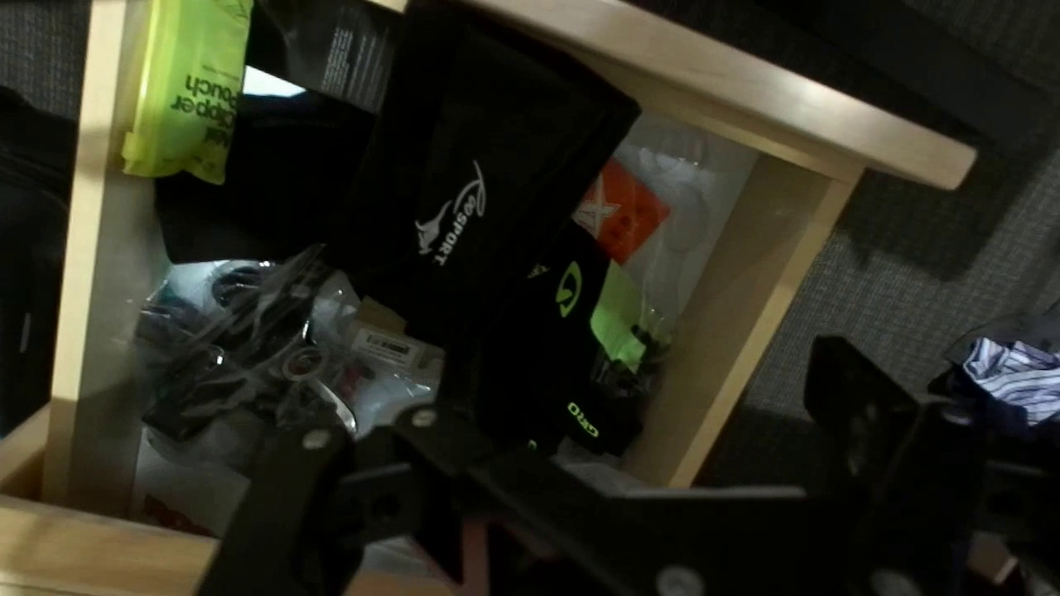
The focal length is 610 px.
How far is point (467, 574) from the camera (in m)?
0.101
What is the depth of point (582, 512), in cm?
8.3
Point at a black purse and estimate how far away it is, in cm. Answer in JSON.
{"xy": [513, 108], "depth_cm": 28.4}
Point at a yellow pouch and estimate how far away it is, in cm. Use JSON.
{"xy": [195, 92], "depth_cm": 27.7}
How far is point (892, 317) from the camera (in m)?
1.056
